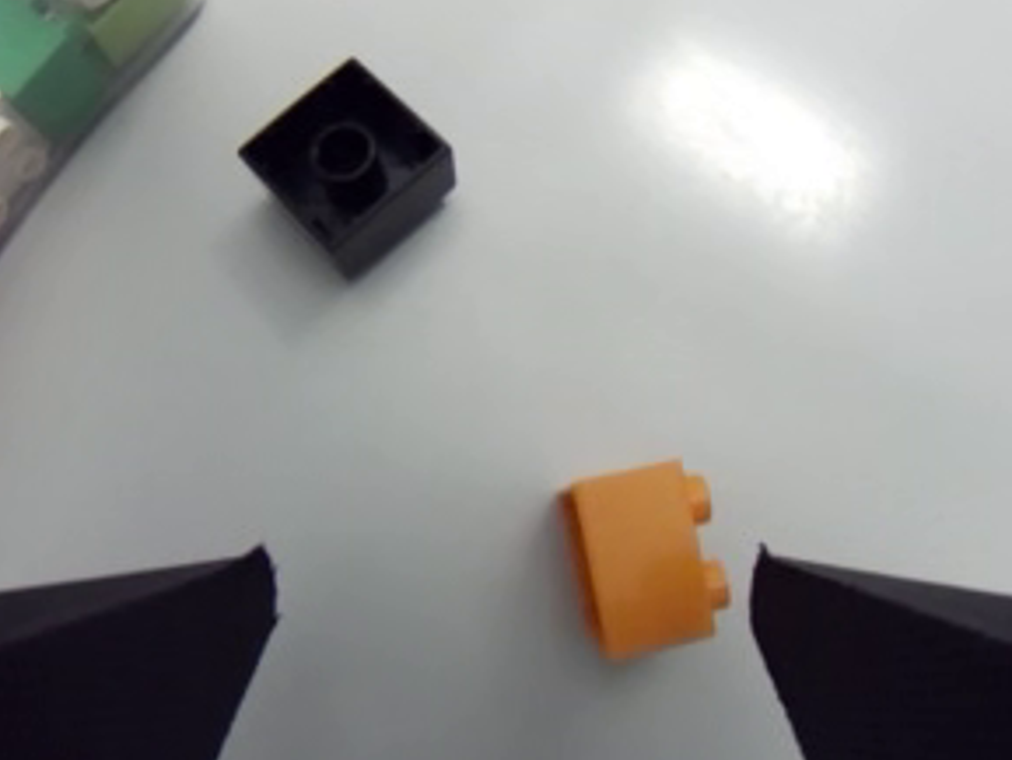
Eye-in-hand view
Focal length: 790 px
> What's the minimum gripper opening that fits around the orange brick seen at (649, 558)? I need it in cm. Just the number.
2.1
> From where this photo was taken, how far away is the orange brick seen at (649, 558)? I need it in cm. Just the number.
12.8
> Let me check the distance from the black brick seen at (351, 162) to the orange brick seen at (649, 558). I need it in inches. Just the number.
4.0
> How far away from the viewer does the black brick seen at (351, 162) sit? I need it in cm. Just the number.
16.4
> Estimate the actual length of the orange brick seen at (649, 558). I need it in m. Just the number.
0.031
